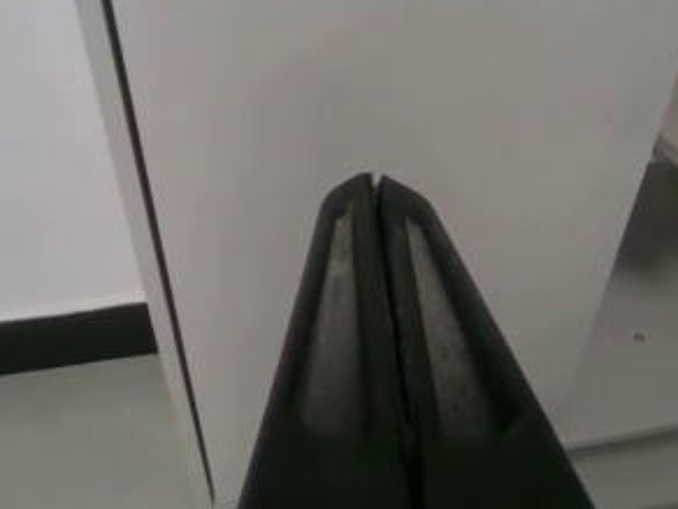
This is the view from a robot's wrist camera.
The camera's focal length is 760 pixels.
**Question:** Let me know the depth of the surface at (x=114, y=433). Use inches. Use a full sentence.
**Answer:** Seen from the camera, the surface at (x=114, y=433) lies at a depth of 28.9 in.

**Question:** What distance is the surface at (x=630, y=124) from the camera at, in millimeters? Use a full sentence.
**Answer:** Looking through the camera, the surface at (x=630, y=124) is about 355 mm away.

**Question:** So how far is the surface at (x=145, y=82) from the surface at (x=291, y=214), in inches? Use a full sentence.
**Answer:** The actual distance between the surface at (x=145, y=82) and the surface at (x=291, y=214) is close to 3.6 in.

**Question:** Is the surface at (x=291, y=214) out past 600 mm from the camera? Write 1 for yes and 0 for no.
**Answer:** 0

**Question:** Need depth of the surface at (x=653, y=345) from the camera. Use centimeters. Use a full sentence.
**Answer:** The depth of the surface at (x=653, y=345) is 64.0 cm.

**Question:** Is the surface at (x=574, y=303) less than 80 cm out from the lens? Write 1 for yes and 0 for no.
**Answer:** 1

